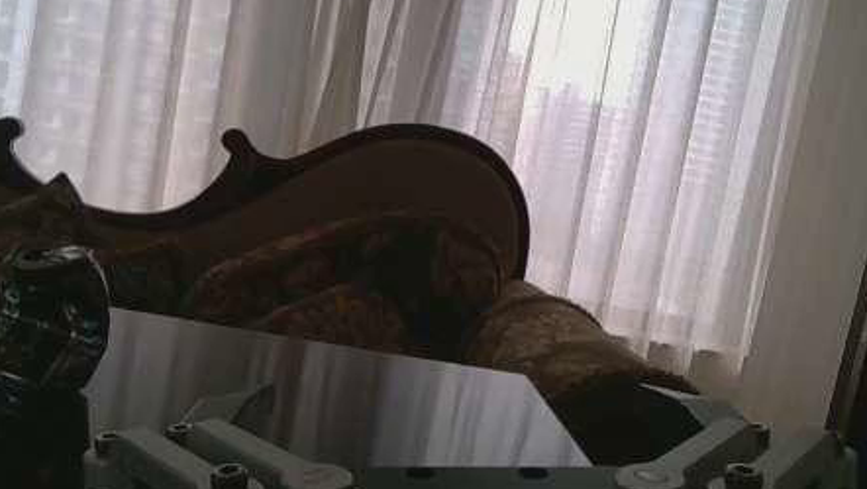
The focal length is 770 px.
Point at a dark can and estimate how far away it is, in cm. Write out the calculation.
Position in the image: (51, 317)
Edge pixels: (46, 387), (56, 248)
Apparent span = sqrt((56 - 46)**2 + (387 - 248)**2) = 139 px
Physical span ~ 9.4 cm
Distance from the camera = focal length * physical span / apparent span = 770 * 9.4 / 139 = 52.1 cm
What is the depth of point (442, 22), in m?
2.58
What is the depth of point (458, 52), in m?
2.62
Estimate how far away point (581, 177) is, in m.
2.68
